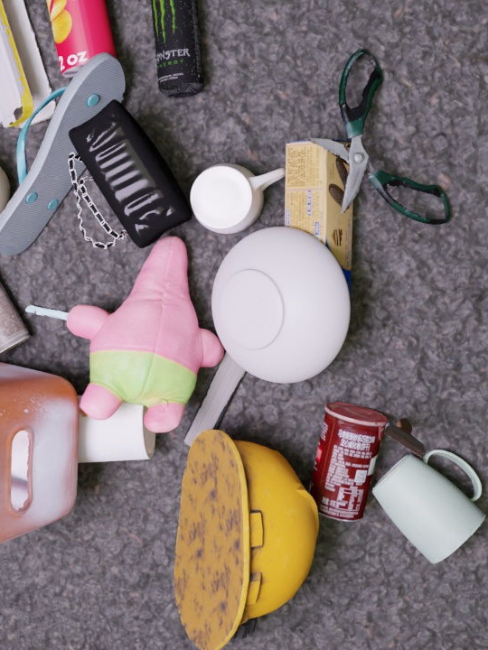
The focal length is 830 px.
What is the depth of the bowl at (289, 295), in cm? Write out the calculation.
Endpoints: (280, 226), (280, 383)
True size ≈ 17.4 cm
Size in pixels = 383 - 226 = 157 px
Depth = focal length * true size / size in pixels = 830 * 17.4 / 157 = 92.0 cm
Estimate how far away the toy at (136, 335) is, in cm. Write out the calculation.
Endpoints: (164, 236), (164, 433)
True size ≈ 22.9 cm
Size in pixels = 433 - 236 = 197 px
Depth = focal length * true size / size in pixels = 830 * 22.9 / 197 = 96.5 cm
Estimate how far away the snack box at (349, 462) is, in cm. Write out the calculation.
Endpoints: (357, 405), (330, 518)
True size ≈ 13.5 cm
Size in pixels = sqrt((357 - 330)^2 + (518 - 405)^2) = 116 px
Depth = focal length * true size / size in pixels = 830 * 13.5 / 116 = 96.6 cm
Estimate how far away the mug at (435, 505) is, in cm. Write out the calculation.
Endpoints: (399, 460), (470, 537)
True size ≈ 12.0 cm
Size in pixels = sqrt((470 - 399)^2 + (537 - 460)^2) = 105 px
Depth = focal length * true size / size in pixels = 830 * 12.0 / 105 = 94.9 cm
